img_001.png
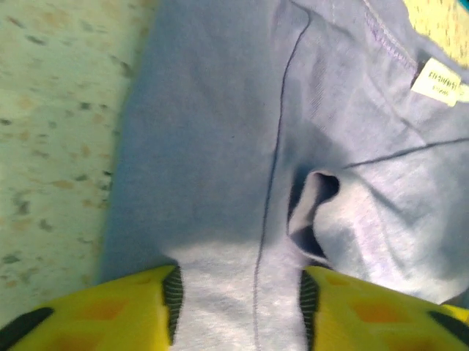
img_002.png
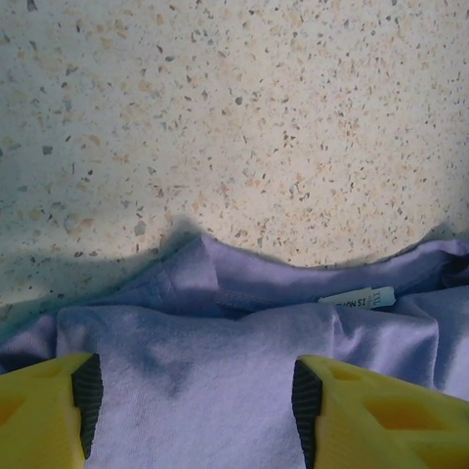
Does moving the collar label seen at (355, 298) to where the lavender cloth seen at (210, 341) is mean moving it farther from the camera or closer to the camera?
closer
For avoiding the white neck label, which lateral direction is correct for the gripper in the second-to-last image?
left
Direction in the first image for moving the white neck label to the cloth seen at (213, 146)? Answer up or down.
down
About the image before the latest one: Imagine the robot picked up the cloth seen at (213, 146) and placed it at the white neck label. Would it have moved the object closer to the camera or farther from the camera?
farther
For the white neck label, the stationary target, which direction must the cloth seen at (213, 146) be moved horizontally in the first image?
right
